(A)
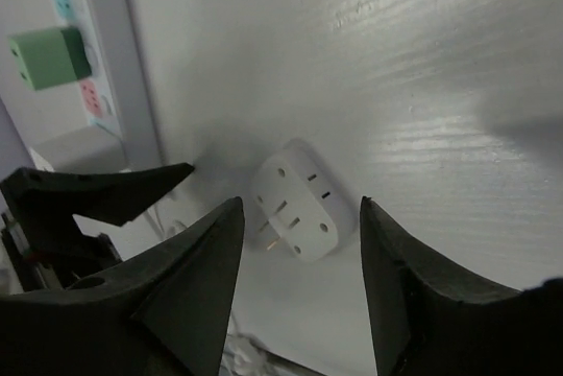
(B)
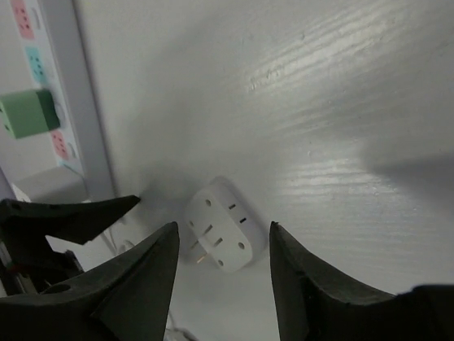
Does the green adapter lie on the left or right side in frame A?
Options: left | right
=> left
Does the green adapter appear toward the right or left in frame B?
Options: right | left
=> left
